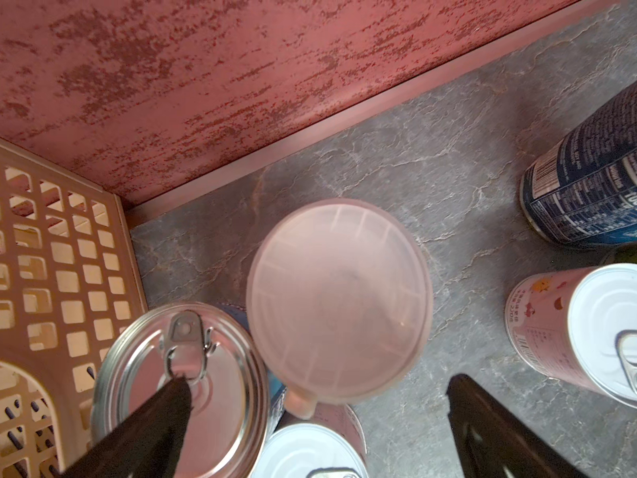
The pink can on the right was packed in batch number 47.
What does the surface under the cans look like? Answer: It is grey with a stone-like pattern of thin, lighter veins.
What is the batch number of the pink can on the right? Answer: Batch 47
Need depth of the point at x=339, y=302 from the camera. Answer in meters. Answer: 0.092 meters
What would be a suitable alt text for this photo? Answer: Several cans and a round container with a translucent lid stand on a grey surface beside a tan plastic basket, seen from above.
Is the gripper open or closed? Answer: Open
